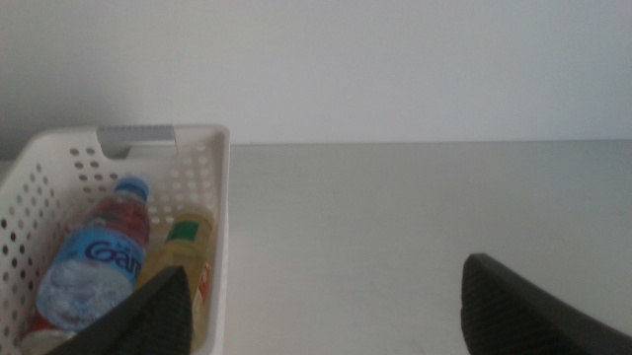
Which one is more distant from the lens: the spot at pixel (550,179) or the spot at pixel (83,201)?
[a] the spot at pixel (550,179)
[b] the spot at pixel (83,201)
a
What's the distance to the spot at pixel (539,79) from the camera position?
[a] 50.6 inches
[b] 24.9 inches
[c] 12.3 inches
b
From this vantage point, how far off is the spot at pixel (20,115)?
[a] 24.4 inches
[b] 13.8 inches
a
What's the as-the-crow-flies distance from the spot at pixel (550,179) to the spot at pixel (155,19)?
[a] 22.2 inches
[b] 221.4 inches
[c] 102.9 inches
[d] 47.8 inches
a
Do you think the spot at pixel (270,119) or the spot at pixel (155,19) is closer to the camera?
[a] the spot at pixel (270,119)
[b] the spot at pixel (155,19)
b
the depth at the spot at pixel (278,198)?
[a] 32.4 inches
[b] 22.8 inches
b
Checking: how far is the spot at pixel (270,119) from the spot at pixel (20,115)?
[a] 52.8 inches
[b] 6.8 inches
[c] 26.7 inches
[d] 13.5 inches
d
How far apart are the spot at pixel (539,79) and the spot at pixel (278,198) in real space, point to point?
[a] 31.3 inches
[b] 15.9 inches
b
